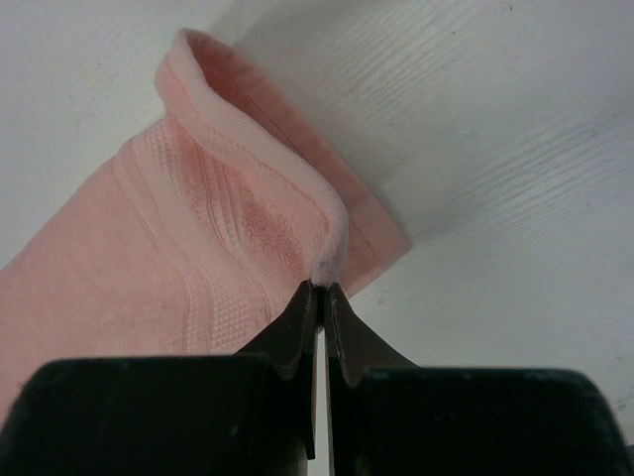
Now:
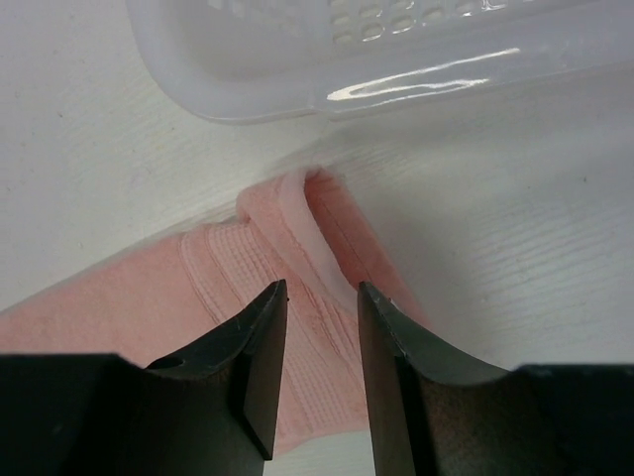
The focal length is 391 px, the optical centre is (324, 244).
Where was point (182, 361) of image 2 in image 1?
on the gripper
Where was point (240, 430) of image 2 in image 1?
on the gripper
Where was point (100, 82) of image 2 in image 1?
[21, 31]
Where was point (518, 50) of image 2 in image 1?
out of view
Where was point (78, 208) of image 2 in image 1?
[36, 169]
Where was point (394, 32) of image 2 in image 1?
out of view
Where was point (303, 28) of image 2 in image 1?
out of view
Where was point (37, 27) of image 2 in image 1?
out of view
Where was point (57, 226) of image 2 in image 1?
[23, 192]
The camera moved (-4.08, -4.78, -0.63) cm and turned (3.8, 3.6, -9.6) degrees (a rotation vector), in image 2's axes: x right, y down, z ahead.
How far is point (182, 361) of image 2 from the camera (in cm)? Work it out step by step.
In image 1: it moves with the camera, so can't triangulate
Depth by eye ≈ 7.5 cm
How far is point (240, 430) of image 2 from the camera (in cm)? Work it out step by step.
In image 1: it moves with the camera, so can't triangulate
Depth by eye ≈ 7.2 cm
